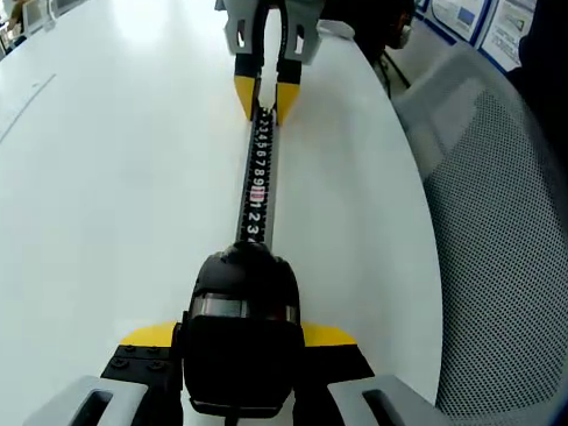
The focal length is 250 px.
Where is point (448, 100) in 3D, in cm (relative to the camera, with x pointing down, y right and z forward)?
(-14.9, 23.4, 25.9)

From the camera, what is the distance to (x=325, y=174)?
229 mm

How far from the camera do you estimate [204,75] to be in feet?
0.915

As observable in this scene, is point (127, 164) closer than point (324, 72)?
Yes

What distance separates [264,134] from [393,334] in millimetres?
211

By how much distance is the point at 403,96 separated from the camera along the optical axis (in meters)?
0.299

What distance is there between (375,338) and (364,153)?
0.600 ft

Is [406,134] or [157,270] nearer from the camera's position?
[157,270]

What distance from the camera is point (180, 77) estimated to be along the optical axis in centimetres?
27.1

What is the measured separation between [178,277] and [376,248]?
0.529ft

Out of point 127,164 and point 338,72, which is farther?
point 338,72

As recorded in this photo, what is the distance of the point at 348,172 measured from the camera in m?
0.235

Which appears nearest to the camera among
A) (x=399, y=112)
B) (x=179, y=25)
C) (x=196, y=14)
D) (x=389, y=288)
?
(x=389, y=288)

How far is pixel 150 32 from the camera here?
0.348 meters

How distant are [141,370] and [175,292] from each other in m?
0.101

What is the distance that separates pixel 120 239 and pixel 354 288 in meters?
0.190

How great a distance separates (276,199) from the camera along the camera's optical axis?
8.12 inches

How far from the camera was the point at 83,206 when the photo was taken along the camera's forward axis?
6.64 inches

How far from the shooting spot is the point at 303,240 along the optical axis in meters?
0.193

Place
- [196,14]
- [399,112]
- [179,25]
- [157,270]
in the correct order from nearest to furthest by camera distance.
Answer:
1. [157,270]
2. [399,112]
3. [179,25]
4. [196,14]

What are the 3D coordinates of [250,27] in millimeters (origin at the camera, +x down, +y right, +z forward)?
(-165, -24, 173)

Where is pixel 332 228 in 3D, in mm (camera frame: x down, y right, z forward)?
(13, 40, 203)

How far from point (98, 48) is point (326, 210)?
0.535 meters
